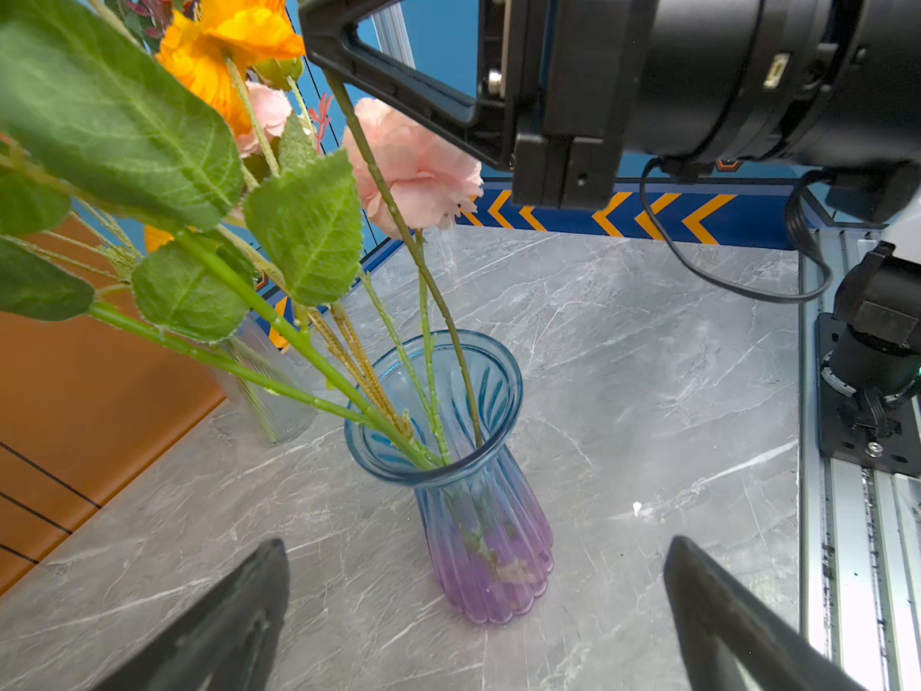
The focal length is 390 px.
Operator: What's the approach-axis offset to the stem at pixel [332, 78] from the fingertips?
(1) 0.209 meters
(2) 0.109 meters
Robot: (2) 0.109 meters
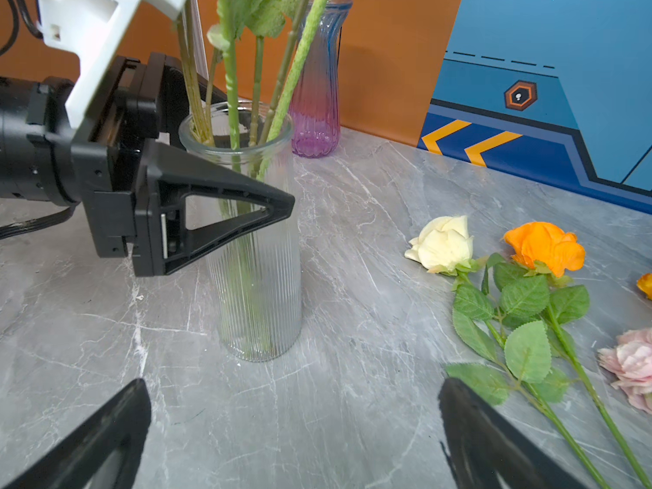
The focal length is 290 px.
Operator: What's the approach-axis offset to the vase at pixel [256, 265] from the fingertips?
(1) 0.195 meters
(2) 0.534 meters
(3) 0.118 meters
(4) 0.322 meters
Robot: (3) 0.118 meters
